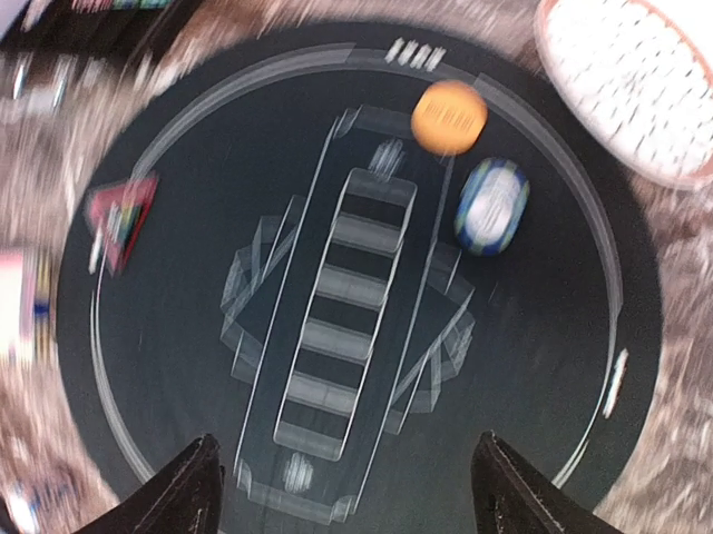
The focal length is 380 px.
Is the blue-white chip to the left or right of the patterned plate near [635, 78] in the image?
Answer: left
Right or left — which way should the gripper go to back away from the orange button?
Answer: left
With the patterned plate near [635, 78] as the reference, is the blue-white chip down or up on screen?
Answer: down
